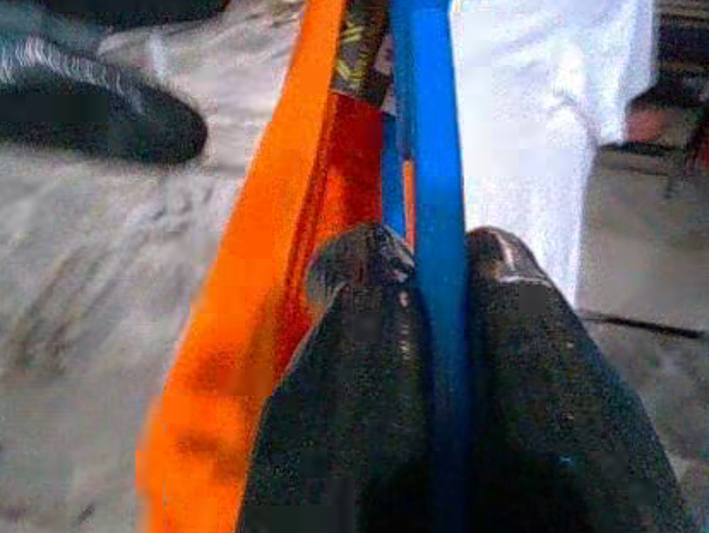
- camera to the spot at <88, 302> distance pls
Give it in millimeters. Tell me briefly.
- Maybe 1291 millimeters.
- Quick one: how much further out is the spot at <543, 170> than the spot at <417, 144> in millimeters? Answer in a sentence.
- I'd say 677 millimeters.
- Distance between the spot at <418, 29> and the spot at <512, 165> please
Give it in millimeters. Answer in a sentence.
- The distance is about 678 millimeters.
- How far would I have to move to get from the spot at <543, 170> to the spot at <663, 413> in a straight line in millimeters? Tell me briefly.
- approx 520 millimeters
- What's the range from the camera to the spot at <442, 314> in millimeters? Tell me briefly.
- 75 millimeters, roughly.
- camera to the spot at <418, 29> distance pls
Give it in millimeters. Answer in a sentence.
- I'd estimate 95 millimeters.
